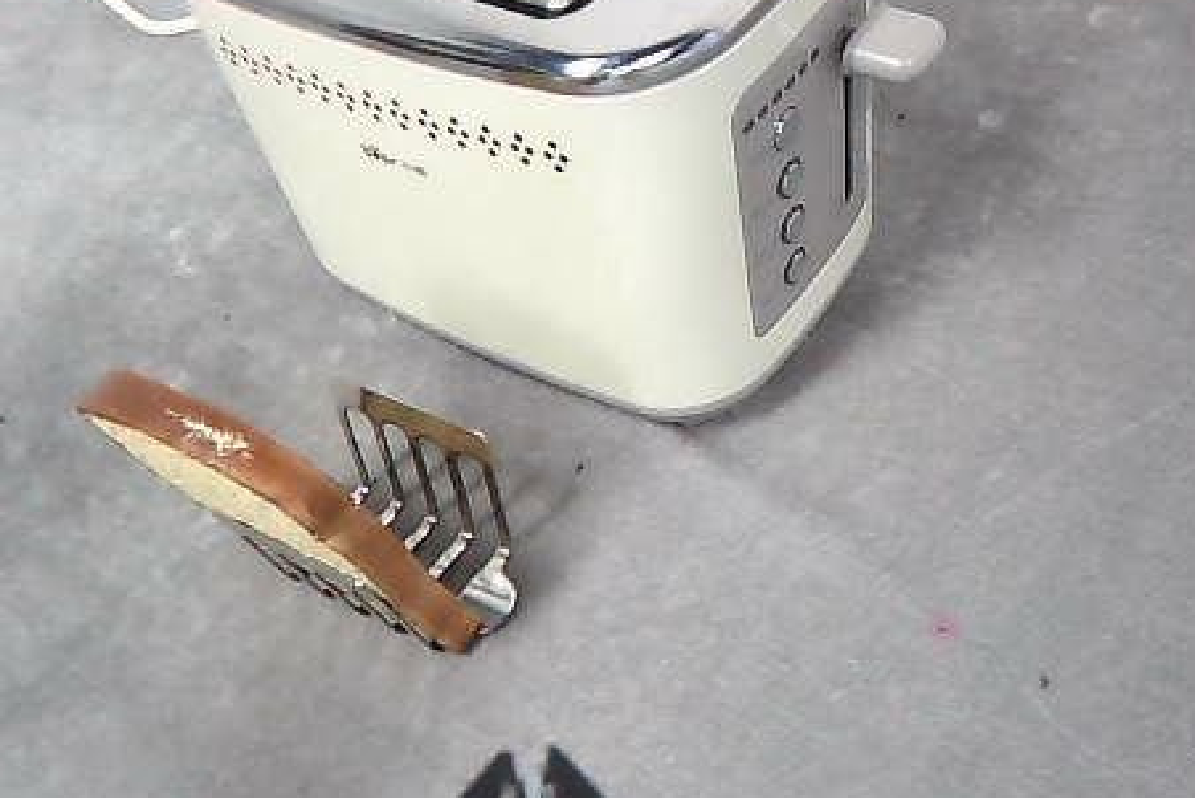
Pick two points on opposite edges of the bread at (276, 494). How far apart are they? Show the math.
Physical size: about 15.7 cm
Edge pixels: (95, 386), (473, 613)
Apparent size = sqrt((473 - 95)^2 + (613 - 386)^2) = 441 px
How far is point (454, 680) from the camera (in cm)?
45.4
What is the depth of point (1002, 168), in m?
0.527
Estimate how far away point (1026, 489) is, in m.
0.441
